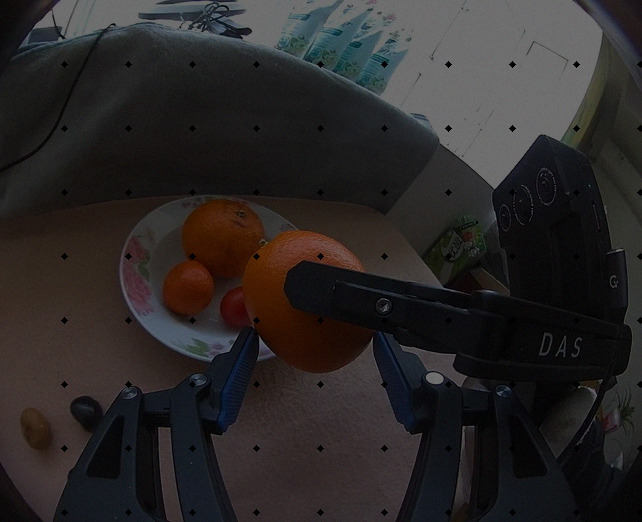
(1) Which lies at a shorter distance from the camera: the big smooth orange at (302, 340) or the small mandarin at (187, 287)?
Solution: the big smooth orange
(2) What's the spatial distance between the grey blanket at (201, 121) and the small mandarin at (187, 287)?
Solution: Close to 15.1 centimetres.
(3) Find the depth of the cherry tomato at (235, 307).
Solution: 17.3 centimetres.
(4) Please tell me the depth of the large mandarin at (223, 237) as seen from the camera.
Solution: Maybe 17.9 centimetres.
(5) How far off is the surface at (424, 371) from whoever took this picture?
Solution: Maybe 7.9 centimetres.
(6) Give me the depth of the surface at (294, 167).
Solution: Somewhere near 28.9 centimetres.
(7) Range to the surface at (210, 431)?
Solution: Maybe 5.9 centimetres.
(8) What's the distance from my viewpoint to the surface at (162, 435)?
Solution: 10.8 centimetres from the camera.
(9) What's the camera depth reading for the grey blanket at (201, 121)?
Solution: Around 17.9 centimetres.
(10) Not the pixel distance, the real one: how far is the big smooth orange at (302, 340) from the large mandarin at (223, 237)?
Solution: 11.6 centimetres or so.
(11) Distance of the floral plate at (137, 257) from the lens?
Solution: About 16.0 centimetres.
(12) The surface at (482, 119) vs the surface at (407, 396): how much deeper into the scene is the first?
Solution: I'd say 125.8 centimetres.
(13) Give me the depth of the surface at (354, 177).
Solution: It's 34.8 centimetres away.
